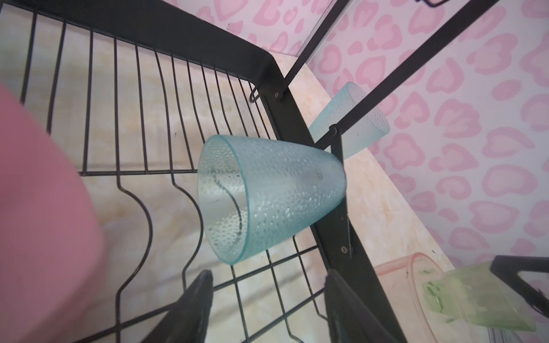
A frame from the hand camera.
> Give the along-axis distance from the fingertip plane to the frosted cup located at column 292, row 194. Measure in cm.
3.9 cm.
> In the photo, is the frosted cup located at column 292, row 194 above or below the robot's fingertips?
Above.
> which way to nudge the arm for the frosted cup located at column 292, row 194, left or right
Right.
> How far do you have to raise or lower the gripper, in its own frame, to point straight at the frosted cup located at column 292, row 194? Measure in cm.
Up by 2.2 cm.
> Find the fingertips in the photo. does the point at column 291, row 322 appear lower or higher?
Lower.
